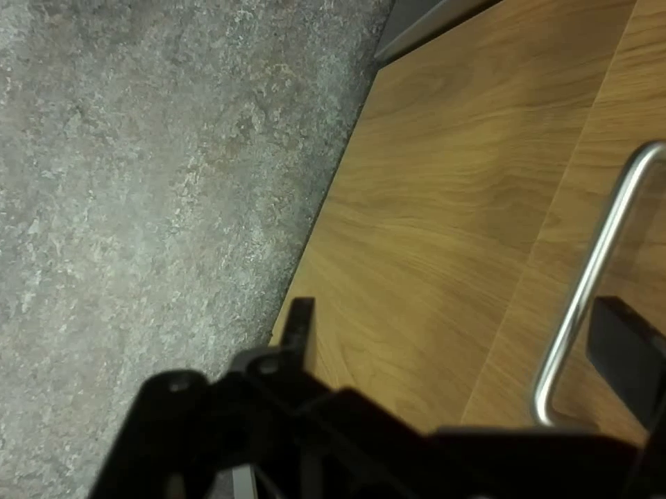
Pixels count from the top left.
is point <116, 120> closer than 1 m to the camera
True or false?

True.

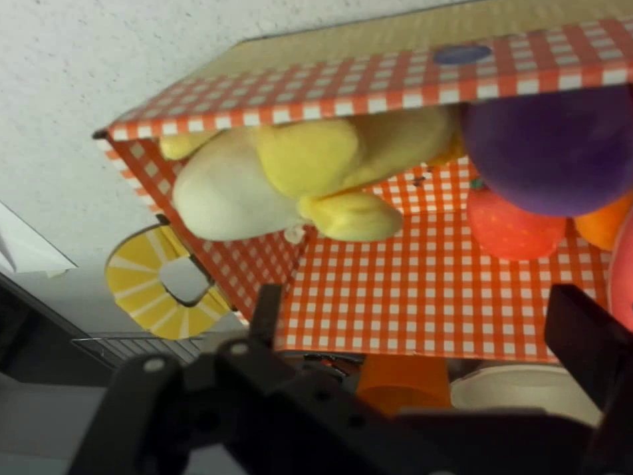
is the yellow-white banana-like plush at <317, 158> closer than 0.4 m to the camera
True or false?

True.

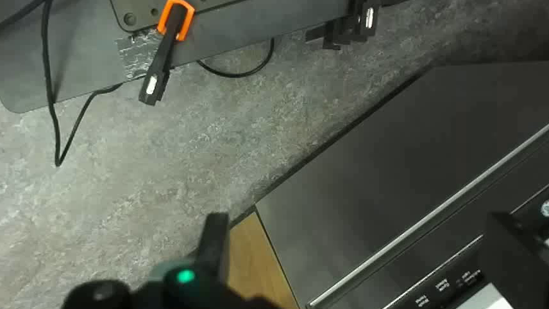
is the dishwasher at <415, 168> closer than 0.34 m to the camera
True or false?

False.

